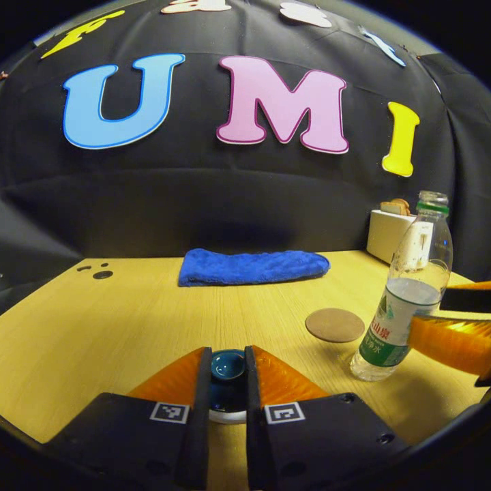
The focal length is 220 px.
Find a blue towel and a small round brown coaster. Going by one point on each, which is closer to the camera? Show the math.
Blue towel: pixel (209, 268), depth ≈ 49.8 cm
Small round brown coaster: pixel (333, 324), depth ≈ 28.7 cm
Comparison: 28.7 < 49.8
Closer: small round brown coaster
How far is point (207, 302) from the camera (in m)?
0.386
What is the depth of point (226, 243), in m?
0.592
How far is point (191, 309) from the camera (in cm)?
36.1
